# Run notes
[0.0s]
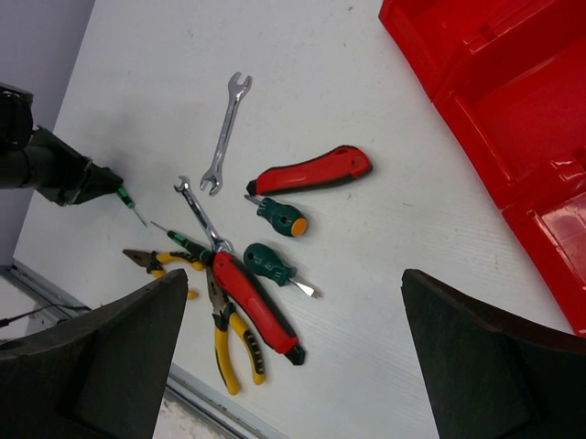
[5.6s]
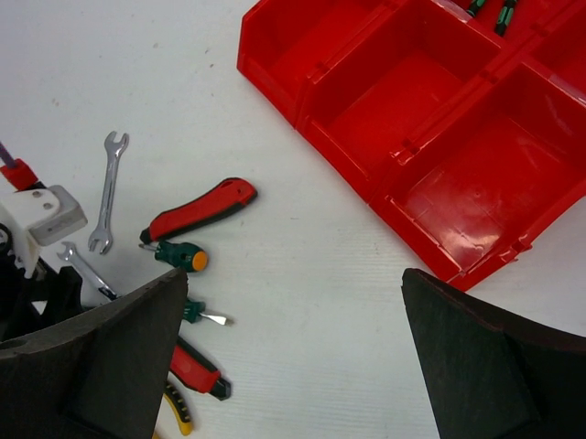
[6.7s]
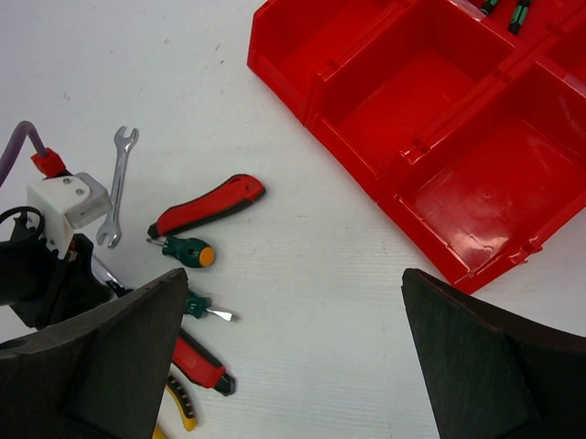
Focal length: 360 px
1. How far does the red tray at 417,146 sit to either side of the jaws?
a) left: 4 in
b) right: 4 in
b) right: 4 in
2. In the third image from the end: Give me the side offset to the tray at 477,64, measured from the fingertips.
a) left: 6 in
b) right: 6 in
b) right: 6 in
